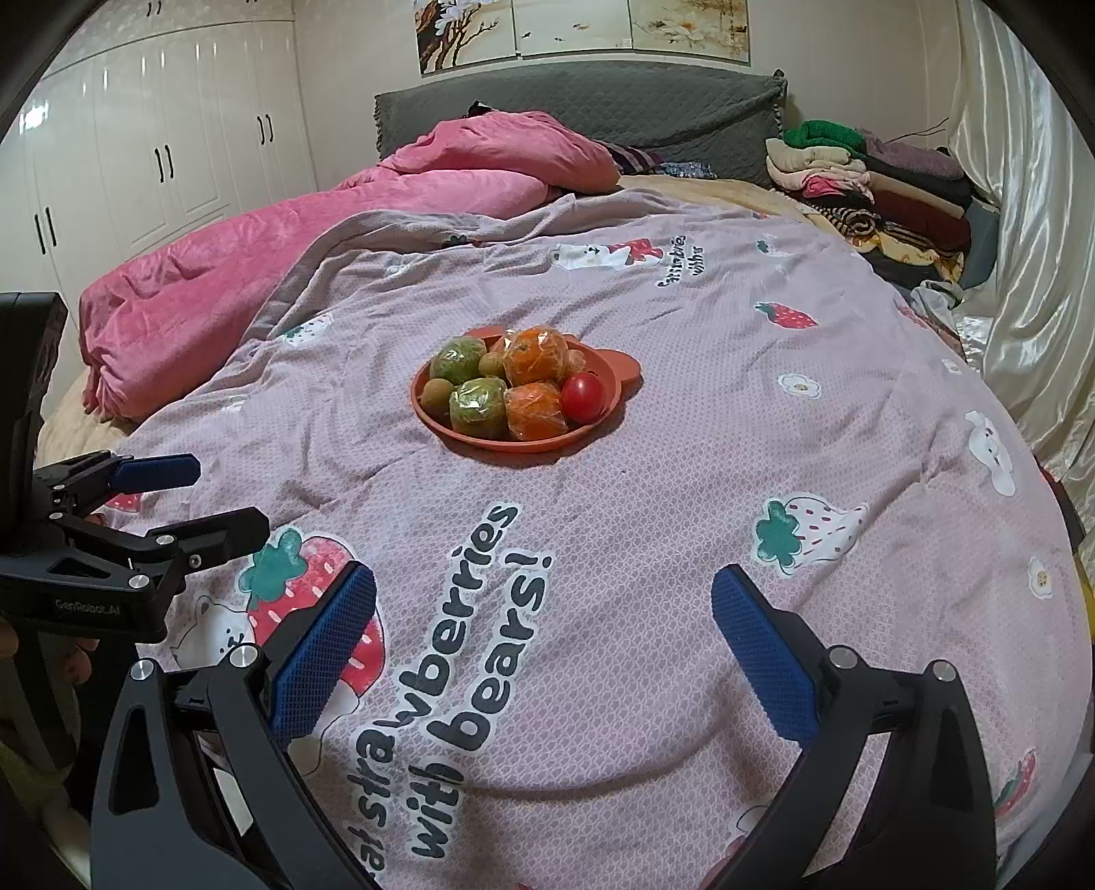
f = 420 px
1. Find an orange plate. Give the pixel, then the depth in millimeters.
(x=527, y=443), 250 mm
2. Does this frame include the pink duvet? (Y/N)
Y.
